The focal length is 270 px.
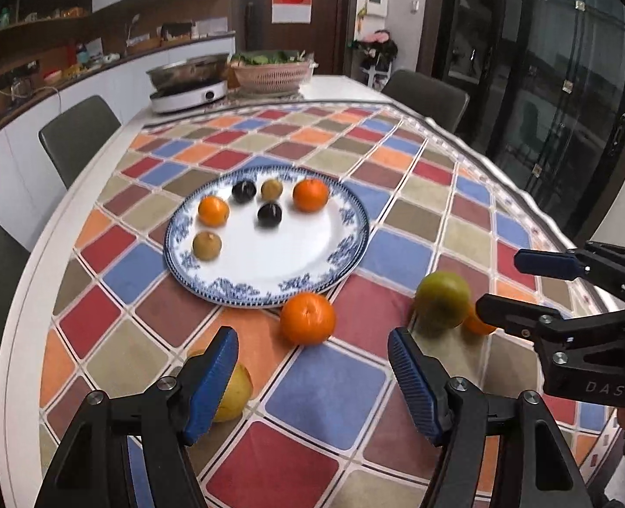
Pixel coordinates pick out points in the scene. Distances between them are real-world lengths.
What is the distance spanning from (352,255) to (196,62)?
2.190 feet

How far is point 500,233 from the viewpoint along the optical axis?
12.14 inches

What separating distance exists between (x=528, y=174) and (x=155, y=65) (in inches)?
93.00

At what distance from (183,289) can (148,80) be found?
1920mm

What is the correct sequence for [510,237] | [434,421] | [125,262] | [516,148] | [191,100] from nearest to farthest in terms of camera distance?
[434,421], [125,262], [510,237], [191,100], [516,148]

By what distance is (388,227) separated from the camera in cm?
29.7

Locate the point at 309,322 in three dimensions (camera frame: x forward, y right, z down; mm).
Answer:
(178, -2, 47)

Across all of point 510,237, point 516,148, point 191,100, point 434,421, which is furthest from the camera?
point 516,148

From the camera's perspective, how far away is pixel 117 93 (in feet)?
4.052

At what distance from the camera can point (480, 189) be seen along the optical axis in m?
0.385

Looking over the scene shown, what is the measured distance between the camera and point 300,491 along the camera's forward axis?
4.80 inches

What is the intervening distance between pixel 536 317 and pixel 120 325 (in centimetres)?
30.7

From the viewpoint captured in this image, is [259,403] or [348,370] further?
[348,370]

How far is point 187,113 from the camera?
23.99 inches

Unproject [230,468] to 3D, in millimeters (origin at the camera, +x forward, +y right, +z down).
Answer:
(129, -54, 141)

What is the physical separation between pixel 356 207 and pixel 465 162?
33.2 cm

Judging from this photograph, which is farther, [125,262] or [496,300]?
[125,262]

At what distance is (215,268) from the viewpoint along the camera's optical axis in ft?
0.783

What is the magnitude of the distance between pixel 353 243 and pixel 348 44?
2.313 metres

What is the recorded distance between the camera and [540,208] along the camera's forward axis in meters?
0.999

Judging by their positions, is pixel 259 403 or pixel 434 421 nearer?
pixel 434 421

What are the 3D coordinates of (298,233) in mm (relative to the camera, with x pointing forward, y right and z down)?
(279, -14, -21)

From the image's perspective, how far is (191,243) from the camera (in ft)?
0.841
